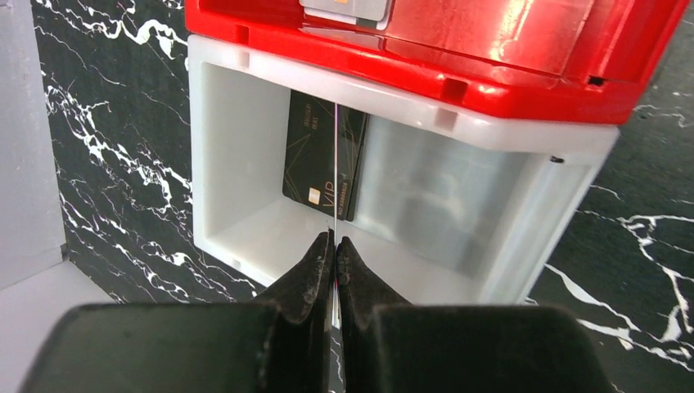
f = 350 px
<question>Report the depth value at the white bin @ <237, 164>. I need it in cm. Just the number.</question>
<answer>20.6</answer>
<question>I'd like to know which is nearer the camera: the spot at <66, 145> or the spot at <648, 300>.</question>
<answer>spot at <648, 300></answer>
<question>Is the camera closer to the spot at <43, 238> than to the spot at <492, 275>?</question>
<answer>no</answer>
